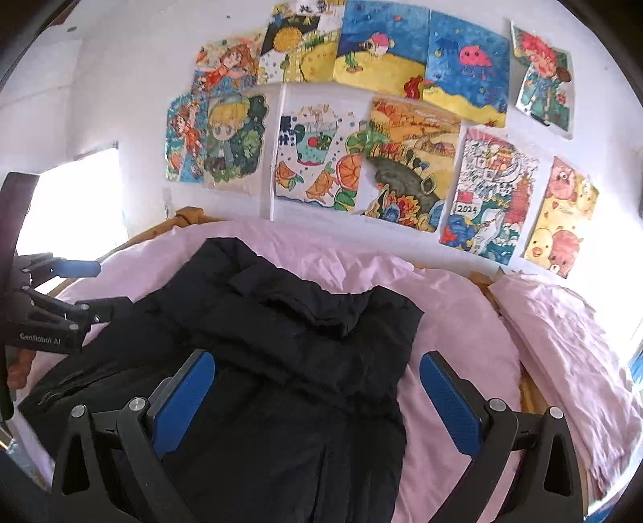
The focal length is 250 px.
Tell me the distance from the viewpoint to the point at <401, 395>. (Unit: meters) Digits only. 0.354
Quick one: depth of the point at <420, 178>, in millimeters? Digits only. 601
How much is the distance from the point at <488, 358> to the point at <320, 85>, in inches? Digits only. 30.8
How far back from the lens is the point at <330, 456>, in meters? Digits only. 0.241
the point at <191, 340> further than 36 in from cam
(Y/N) N
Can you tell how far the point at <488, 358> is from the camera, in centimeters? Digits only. 35.0
